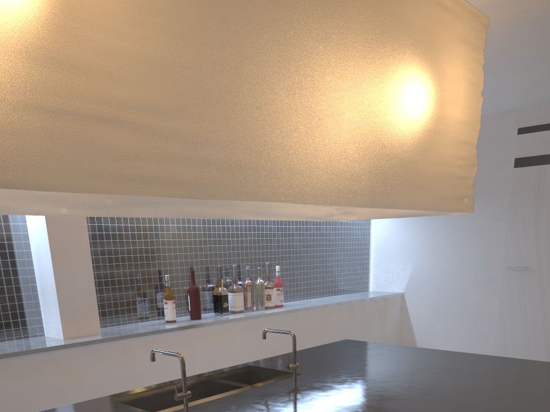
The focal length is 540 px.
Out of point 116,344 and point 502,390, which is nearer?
point 502,390

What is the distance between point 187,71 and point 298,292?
2001 millimetres

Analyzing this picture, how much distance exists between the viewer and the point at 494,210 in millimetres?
2768

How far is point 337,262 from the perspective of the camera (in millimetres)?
2973

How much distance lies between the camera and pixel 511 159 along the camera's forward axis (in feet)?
9.00

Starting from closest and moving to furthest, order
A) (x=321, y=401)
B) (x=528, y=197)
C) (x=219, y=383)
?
(x=321, y=401) < (x=219, y=383) < (x=528, y=197)

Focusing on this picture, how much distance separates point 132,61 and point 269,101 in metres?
0.24

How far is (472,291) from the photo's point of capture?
9.16ft

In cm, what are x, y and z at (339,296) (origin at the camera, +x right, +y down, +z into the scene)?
(34, 45, 290)

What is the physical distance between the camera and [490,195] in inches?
110

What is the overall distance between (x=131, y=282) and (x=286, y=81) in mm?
1281

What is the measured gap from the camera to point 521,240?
2.66 m

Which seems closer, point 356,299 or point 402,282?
point 356,299

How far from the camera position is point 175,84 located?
809 millimetres

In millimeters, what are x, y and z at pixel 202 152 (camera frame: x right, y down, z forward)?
(-98, -65, 833)

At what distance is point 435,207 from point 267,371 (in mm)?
568

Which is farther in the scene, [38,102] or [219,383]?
[219,383]

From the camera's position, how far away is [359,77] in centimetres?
111

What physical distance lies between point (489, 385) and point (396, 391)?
8.8 inches

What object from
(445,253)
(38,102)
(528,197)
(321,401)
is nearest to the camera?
(38,102)

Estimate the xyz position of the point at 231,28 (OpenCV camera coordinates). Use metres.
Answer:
(-0.06, -0.22, 0.89)

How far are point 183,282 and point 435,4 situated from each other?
4.28ft

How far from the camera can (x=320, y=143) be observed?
1022 mm
